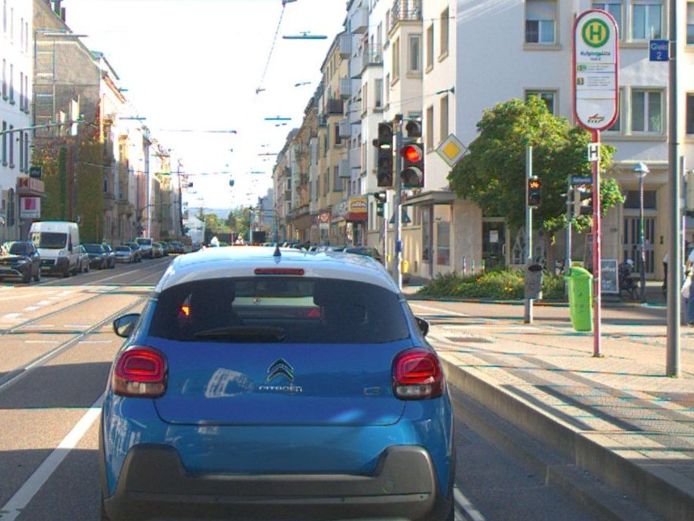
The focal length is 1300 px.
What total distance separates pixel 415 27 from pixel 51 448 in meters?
48.9

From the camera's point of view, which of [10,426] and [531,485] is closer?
[531,485]

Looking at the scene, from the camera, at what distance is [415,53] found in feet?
188

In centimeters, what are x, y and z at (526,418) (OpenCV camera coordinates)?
(139, 117, 1025)

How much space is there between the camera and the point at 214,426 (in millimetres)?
5785

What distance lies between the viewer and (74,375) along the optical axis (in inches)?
593

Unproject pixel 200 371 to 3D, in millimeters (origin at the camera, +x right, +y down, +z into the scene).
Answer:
(-663, 478, 5873)

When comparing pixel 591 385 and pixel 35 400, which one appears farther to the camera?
pixel 35 400

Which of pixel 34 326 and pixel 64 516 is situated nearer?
pixel 64 516

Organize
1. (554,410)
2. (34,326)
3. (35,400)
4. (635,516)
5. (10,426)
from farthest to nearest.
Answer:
(34,326) > (35,400) > (10,426) > (554,410) > (635,516)

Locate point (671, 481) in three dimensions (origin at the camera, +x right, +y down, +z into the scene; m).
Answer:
(1.69, 1.10, 6.94)

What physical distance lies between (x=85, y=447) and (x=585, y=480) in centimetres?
367

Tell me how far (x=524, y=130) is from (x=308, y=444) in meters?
33.8

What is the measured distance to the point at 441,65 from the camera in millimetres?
51980

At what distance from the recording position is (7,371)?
15.6 m

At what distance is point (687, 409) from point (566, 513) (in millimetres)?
2698

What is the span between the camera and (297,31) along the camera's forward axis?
159 feet

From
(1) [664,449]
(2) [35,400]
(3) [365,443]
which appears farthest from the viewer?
(2) [35,400]

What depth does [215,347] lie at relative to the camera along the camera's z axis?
589 cm

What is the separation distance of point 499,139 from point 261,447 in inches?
1381

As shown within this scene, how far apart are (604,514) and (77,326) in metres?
17.8

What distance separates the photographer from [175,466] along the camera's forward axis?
5.78 metres

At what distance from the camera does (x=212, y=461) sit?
576 cm
